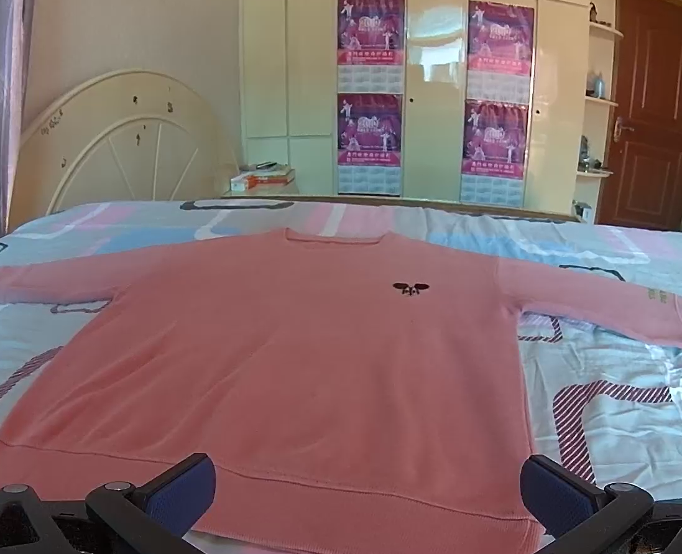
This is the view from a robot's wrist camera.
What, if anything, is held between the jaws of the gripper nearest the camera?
Nothing is held
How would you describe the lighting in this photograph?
The room is lit well enough for the scene to be seen clearly.
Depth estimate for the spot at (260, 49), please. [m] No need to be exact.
2.6
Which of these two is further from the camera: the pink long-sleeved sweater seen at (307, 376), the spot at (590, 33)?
spot at (590, 33)
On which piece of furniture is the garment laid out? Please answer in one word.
Bed
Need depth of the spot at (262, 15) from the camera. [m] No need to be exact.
2.5
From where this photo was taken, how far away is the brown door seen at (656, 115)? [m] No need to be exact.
2.7
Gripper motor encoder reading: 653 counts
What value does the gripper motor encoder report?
653 counts
